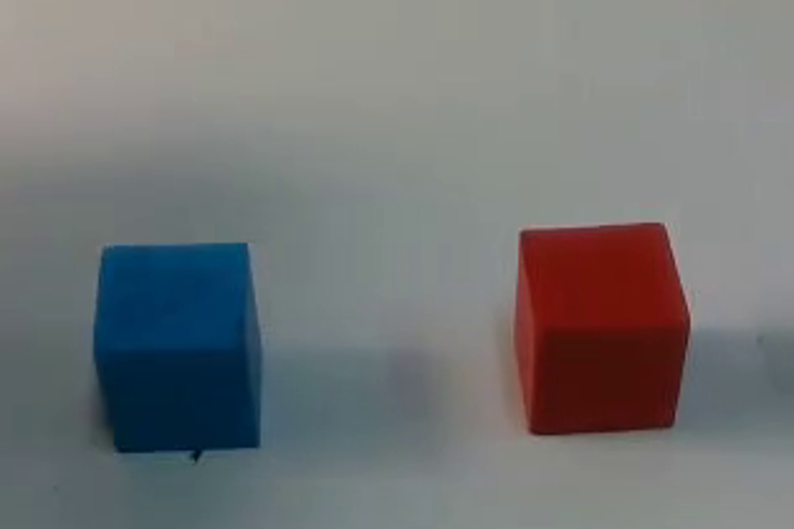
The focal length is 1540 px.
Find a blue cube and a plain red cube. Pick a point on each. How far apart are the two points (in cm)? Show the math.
Blue cube: pixel (173, 332), depth ≈ 49.3 cm
Plain red cube: pixel (600, 317), depth ≈ 49.3 cm
Gap across the image ≈ 13.7 cm
Depth gap = 49.3 - 49.3 = 0.0 cm
Straight-line distance = sqrt(gap across the image^2 + depth gap^2) = sqrt(13.7^2 + 0.0^2) = 13.7 cm
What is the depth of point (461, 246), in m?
0.590
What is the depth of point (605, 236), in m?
0.518
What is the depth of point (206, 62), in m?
0.676
